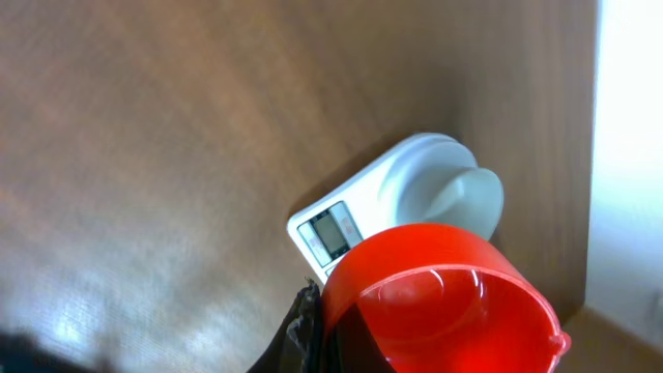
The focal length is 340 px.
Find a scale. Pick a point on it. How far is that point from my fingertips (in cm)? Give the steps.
Where the fingertips would meet: at (329, 306), depth ~ 9.5 cm
Scale: at (425, 184), depth ~ 33.3 cm
Ahead = object depth - fingertip depth = 33.3 - 9.5 = 23.8 cm
Right of the fingertips ~ 9.3 cm
Down from the fingertips ~ -3.6 cm
Distance = sqrt(ahead**2 + right**2 + down**2) = sqrt(23.8**2 + 9.3**2 + (-3.6)**2) = 25.8 cm
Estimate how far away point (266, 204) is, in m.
0.325
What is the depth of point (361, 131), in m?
0.344
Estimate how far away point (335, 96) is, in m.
0.316
